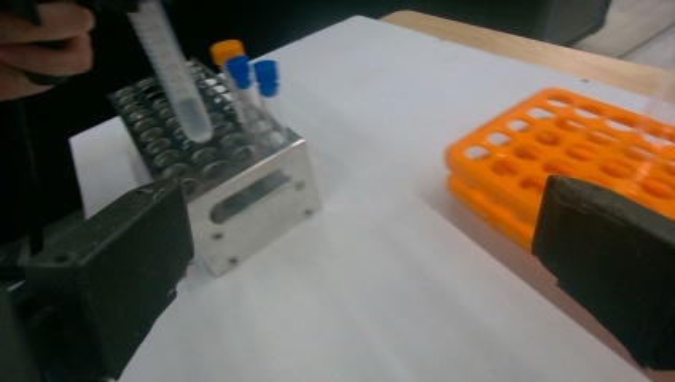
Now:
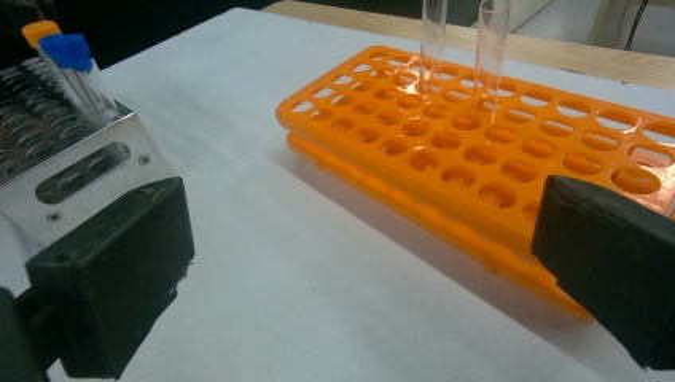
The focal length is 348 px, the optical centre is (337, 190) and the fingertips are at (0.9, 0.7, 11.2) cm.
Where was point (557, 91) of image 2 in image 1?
out of view
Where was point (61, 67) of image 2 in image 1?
[240, 88]
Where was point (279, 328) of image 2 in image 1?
out of view
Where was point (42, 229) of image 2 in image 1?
[207, 247]
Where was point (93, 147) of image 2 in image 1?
[263, 171]
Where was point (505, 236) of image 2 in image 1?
out of view
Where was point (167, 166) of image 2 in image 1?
[317, 193]
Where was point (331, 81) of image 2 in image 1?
[505, 126]
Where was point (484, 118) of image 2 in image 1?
out of view
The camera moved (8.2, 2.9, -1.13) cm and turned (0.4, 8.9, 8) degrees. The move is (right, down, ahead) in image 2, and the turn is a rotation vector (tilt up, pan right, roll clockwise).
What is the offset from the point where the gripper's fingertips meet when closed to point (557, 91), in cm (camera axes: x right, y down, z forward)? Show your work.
Match in image 1: out of view, so can't triangulate
Estimated depth: about 22.4 cm
Right of the camera: about 14.4 cm
Down from the camera: about -6.5 cm
From the fingertips = (right, down, depth) - fingertips = (14.4, -6.5, 22.4) - (0.9, 0.7, 11.2) = (13.5, -7.2, 11.2) cm
If I closed now, would that point be between the fingertips? no
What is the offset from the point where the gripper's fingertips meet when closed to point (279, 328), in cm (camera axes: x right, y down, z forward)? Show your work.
Match in image 1: out of view, so can't triangulate
Estimated depth: about 19.6 cm
Right of the camera = (x - centre x) * depth / focal length = (279 - 337) * 19.6 / 348 = -3.3 cm
Down from the camera = (y - centre y) * depth / focal length = (328 - 190) * 19.6 / 348 = 7.8 cm
From the fingertips = (right, down, depth) - fingertips = (-3.3, 7.8, 19.6) - (0.9, 0.7, 11.2) = (-4.2, 7.1, 8.4) cm
If I closed now, would that point be between the fingertips? no
